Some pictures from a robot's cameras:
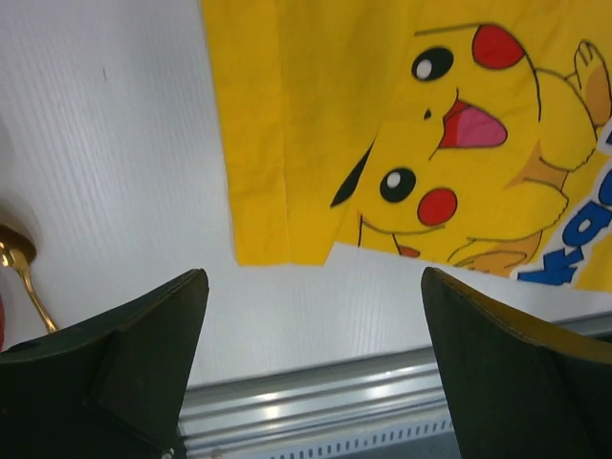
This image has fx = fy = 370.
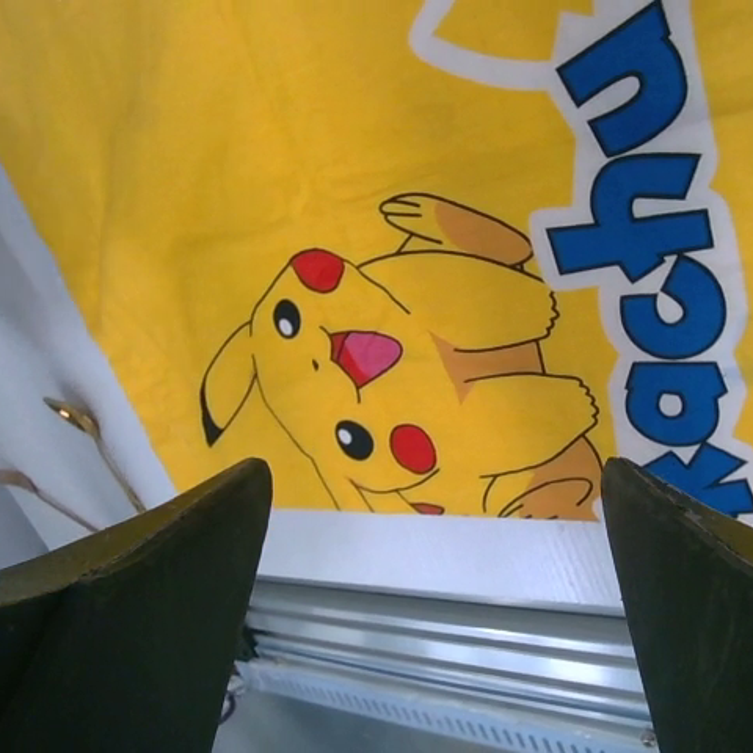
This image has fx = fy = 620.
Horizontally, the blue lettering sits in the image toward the right.
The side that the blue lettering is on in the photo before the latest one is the right.
